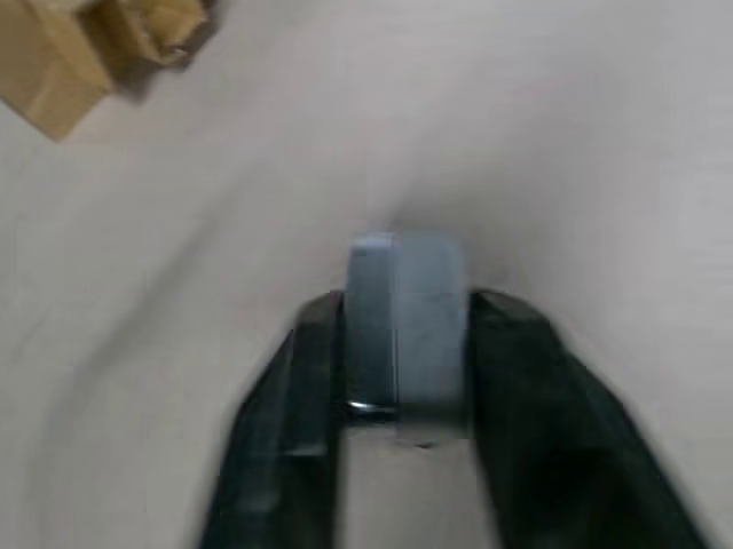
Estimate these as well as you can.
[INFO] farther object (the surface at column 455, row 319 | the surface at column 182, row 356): the surface at column 182, row 356
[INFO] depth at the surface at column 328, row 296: 8.9cm
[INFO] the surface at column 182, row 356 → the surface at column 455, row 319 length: 8.5cm
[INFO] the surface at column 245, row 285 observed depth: 13.5cm
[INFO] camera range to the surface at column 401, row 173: 14.7cm
